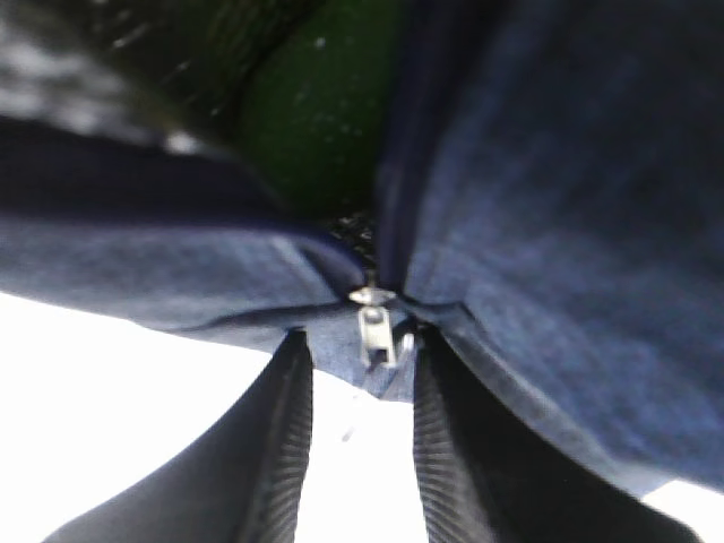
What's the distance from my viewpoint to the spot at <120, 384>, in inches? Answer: It's about 9.0 in away.
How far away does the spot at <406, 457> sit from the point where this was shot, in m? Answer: Its depth is about 0.188 m.
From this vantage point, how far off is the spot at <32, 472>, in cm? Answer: That's 22.4 cm.
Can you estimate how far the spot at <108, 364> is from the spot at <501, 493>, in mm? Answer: Just about 212 mm.
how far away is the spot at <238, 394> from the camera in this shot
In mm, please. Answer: Roughly 214 mm from the viewpoint.
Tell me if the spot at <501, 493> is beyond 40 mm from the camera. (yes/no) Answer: yes
